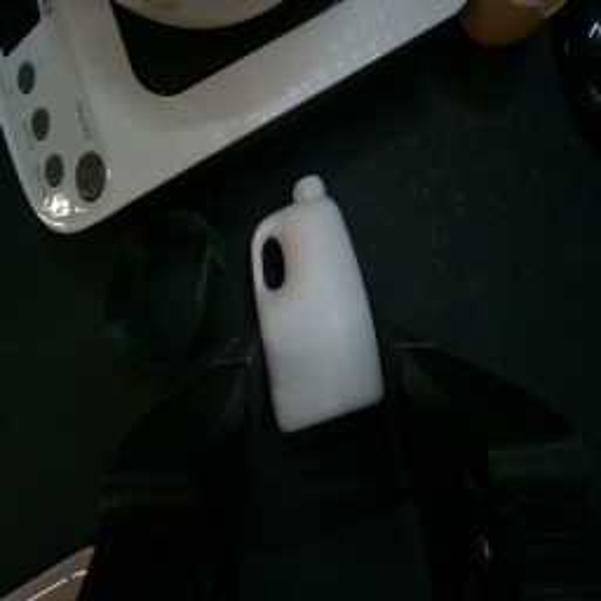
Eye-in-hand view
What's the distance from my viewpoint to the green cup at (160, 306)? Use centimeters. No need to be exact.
Roughly 16 centimeters from the viewpoint.
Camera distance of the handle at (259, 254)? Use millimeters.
Approximately 140 millimeters.
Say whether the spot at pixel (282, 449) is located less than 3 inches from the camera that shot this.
no
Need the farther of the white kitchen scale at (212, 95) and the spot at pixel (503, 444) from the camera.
The white kitchen scale at (212, 95) is farther.
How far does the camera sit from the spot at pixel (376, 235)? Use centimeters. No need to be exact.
Looks like 16 centimeters.
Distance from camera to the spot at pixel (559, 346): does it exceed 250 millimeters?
no
